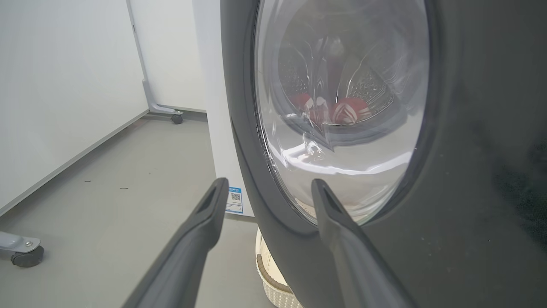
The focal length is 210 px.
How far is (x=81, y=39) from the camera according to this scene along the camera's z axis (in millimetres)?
736

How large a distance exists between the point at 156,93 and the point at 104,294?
39.40 inches

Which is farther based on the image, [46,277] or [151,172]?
[151,172]

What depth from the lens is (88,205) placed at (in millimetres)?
677

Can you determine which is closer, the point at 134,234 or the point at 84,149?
the point at 134,234

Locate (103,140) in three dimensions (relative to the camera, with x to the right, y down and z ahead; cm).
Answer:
(-75.7, -11.7, 91.0)

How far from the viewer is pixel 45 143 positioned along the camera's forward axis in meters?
0.674

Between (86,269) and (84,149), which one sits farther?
(84,149)

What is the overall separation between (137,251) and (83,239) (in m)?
0.175

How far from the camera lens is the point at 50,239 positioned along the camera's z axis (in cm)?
56.5

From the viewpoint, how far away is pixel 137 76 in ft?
3.445

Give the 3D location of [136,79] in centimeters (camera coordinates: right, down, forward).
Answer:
(-69.7, -44.5, 104.3)

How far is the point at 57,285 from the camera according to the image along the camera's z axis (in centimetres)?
46.9

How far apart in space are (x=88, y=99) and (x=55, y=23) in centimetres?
26.9

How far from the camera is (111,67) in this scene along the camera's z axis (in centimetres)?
88.9

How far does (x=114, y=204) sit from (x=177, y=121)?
623 millimetres

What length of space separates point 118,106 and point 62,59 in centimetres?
29.3

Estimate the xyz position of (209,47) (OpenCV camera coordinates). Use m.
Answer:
(-0.117, -0.220, 0.377)

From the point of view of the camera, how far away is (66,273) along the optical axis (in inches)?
19.47

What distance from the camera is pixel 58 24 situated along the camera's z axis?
2.121 ft

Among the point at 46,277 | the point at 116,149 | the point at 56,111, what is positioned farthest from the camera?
the point at 116,149

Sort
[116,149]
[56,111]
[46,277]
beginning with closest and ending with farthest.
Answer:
[46,277] → [56,111] → [116,149]

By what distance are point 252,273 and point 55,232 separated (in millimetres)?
597
